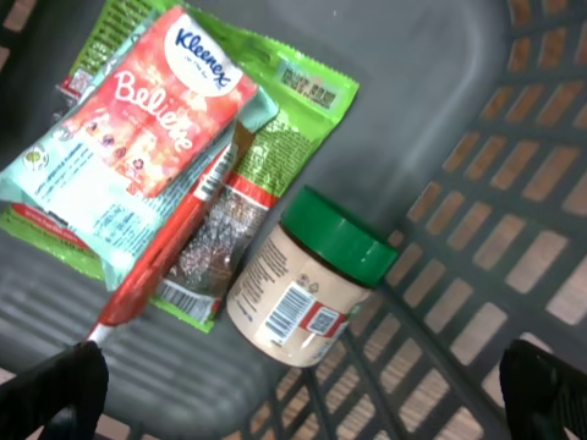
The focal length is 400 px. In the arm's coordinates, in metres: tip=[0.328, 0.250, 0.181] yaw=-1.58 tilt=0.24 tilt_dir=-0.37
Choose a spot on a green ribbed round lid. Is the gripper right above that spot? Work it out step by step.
Green ribbed round lid: at (327, 227)
Spot straight below the gripper: (285, 236)
Gap right in the image ≈ 0.020 m
Gap up in the image ≈ 0.007 m
Image right, in the arm's axes = (cos(yaw), sin(yaw)) = (cos(-1.58), sin(-1.58)) = (-0.009, -1.000)
Image up, in the arm's axes = (-sin(yaw), cos(yaw)) = (1.000, -0.009)
Move = gap right × image right + gap up × image up = 0.020 × (-0.009, -1.000) + 0.007 × (1.000, -0.009) = (0.007, -0.020) m
Goal = tip + move = (0.328, 0.250) + (0.007, -0.020) = (0.335, 0.230) m
Distance to move = √(0.007² + (-0.020)²) = 0.021 m
Lined up (within 0.02 m)? 0.021 ≥ 0.02, so no
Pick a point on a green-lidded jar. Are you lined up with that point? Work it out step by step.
Green-lidded jar: at (322, 262)
Spot straight below the gripper: (285, 236)
Gap right in the image ≈ 0.018 m
Gap up in the image ≈ -0.010 m
Image right, in the arm's axes = (cos(yaw), sin(yaw)) = (cos(-1.58), sin(-1.58)) = (-0.009, -1.000)
Image up, in the arm's axes = (-sin(yaw), cos(yaw)) = (1.000, -0.009)
Move = gap right × image right + gap up × image up = 0.018 × (-0.009, -1.000) + (-0.010) × (1.000, -0.009) = (-0.010, -0.018) m
Goal = tip + move = (0.328, 0.250) + (-0.010, -0.018) = (0.318, 0.232) m
Distance to move = √((-0.010)² + (-0.018)²) = 0.021 m
Lined up (within 0.02 m)? 0.021 ≥ 0.02, so no
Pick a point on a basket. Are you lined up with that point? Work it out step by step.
Basket: at (513, 139)
Spot straight below the gripper: (285, 236)
Gap right in the image ≈ 0.112 m
Gap up in the image ≈ 0.049 m
Image right, in the arm's axes = (cos(yaw), sin(yaw)) = (cos(-1.58), sin(-1.58)) = (-0.009, -1.000)
Image up, in the arm's axes = (-sin(yaw), cos(yaw)) = (1.000, -0.009)
Move = gap right × image right + gap up × image up = 0.112 × (-0.009, -1.000) + 0.049 × (1.000, -0.009) = (0.048, -0.112) m
Goal = tip + move = (0.328, 0.250) + (0.048, -0.112) = (0.376, 0.138) m
Distance to move = √(0.048² + (-0.112)²) = 0.122 m
Lined up (within 0.02 m)? 0.122 ≥ 0.02, so no
